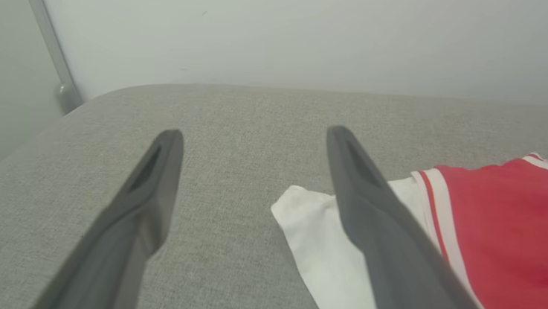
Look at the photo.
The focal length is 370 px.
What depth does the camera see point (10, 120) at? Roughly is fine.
65 centimetres

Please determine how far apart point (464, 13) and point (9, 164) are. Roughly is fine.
60 centimetres

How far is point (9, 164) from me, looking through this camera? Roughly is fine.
36 centimetres

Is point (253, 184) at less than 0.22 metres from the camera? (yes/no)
No

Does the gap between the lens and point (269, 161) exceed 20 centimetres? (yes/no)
Yes

